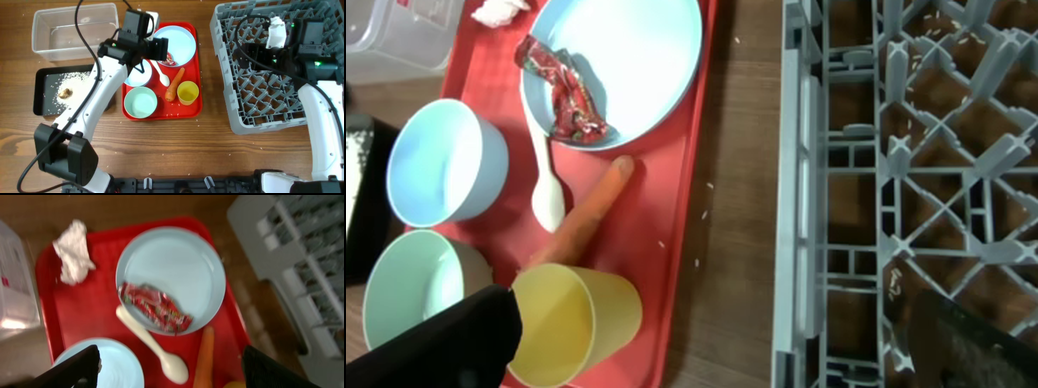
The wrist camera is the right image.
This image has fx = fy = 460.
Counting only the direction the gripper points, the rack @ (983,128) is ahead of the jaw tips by 20.5cm.
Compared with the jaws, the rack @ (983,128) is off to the right.
